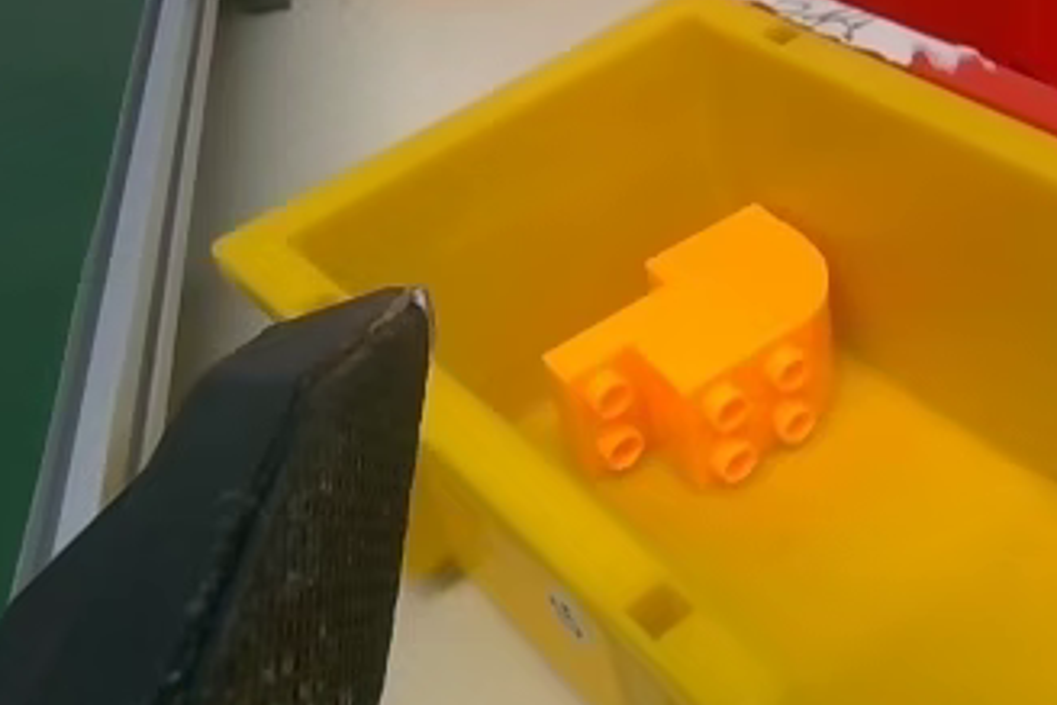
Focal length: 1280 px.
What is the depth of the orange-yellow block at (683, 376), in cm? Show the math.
True size ≈ 6.4 cm
Edges: (575, 445), (826, 287)
Apparent size = √((826 − 575)² + (445 − 287)²) = 297 px
Depth = focal length × true size / apparent size = 1280 × 6.4 / 297 = 27.6 cm
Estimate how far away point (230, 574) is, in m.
0.06
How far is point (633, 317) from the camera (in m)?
0.28
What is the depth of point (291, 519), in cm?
7.0
